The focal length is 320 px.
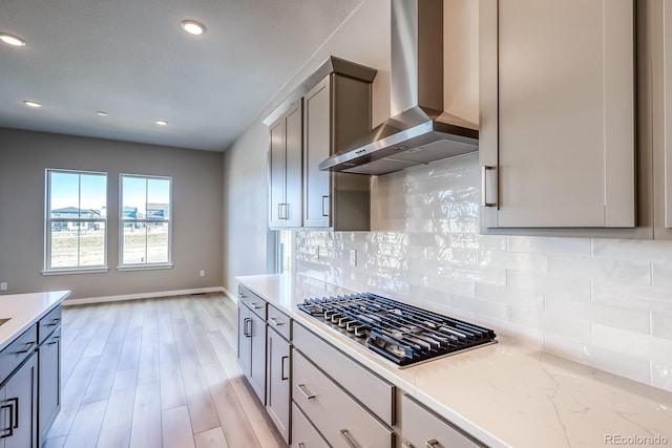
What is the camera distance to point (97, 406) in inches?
98.4

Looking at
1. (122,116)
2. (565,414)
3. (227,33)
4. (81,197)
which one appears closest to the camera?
(565,414)

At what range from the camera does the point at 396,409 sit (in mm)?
1080

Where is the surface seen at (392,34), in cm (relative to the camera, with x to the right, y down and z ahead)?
(32, -109, 184)

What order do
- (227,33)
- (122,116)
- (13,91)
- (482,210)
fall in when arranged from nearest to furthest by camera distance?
(482,210), (227,33), (13,91), (122,116)

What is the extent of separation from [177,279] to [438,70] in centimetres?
625

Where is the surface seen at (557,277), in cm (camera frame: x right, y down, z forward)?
(86, 21, 124)

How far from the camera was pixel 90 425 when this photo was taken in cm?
227

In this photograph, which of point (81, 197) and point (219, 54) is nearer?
point (219, 54)

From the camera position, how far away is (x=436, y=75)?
170cm

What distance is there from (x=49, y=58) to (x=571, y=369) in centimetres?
444

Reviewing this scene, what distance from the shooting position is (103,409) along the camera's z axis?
8.07 feet

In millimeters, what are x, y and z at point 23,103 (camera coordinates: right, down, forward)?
(-3945, -1525, 4055)

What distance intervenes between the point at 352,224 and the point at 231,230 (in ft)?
14.5

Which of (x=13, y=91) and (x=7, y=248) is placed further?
(x=7, y=248)

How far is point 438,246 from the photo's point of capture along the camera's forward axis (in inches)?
68.7

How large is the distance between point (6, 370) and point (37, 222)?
5237 millimetres

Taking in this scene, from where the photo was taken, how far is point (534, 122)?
3.29ft

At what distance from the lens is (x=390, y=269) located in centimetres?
209

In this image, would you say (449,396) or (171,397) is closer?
(449,396)

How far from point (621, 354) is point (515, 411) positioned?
528 millimetres

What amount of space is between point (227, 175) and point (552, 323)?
20.4ft

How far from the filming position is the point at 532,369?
111cm
